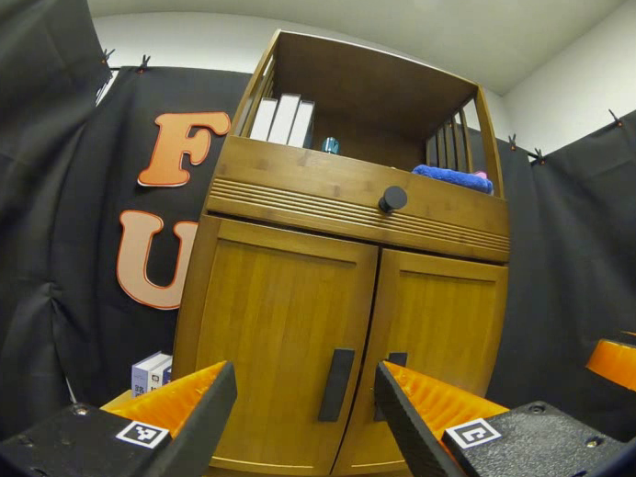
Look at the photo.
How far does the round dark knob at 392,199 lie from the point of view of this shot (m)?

0.444

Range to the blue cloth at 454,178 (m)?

0.547

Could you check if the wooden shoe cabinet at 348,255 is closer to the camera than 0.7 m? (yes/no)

yes

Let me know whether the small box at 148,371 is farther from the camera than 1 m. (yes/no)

no

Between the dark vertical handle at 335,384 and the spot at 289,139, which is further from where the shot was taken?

spot at 289,139

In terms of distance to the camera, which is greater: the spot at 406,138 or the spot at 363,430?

spot at 406,138

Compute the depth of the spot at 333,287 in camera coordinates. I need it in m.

0.437

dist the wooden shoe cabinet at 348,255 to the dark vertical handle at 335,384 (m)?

0.228

